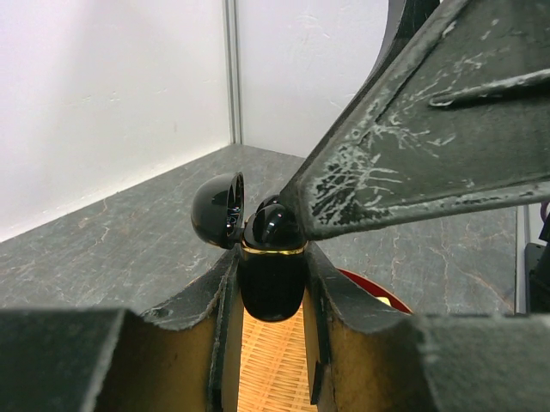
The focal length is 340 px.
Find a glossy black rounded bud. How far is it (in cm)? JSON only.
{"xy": [218, 201], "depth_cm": 10.5}
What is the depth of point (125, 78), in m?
0.681
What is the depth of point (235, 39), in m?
0.885
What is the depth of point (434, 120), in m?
0.071
